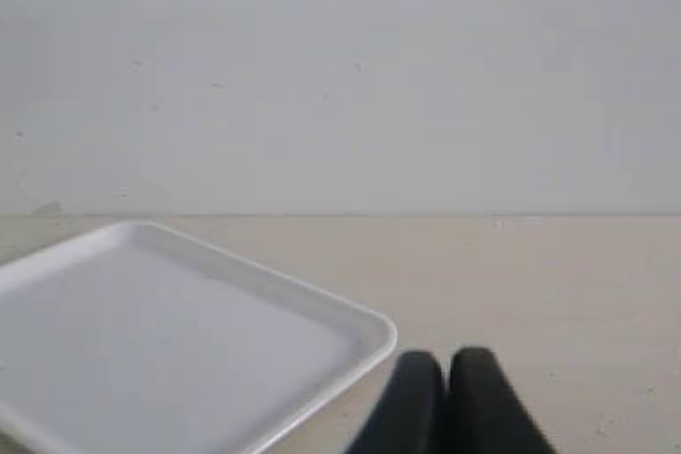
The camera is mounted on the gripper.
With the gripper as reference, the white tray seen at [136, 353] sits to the left.
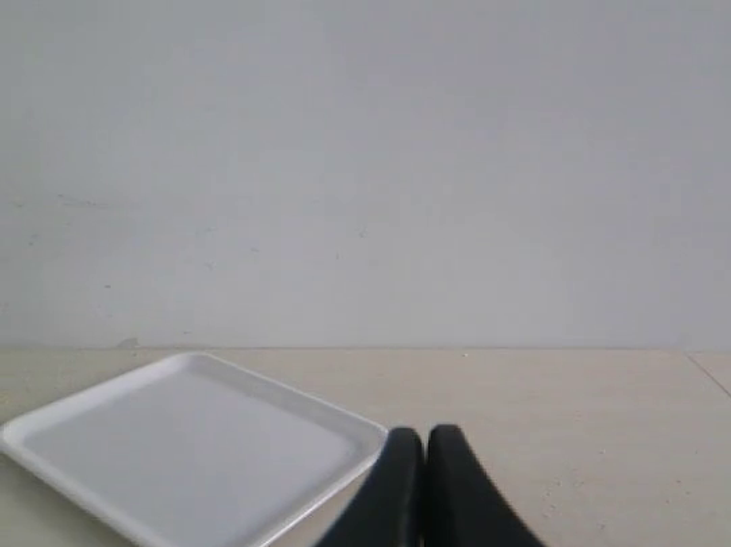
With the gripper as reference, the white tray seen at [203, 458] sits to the left.
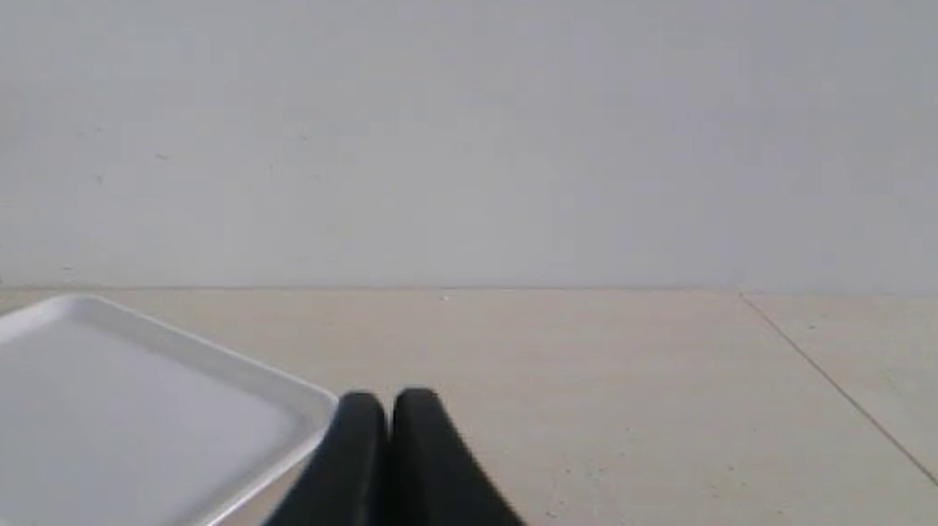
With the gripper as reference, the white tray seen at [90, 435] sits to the left.
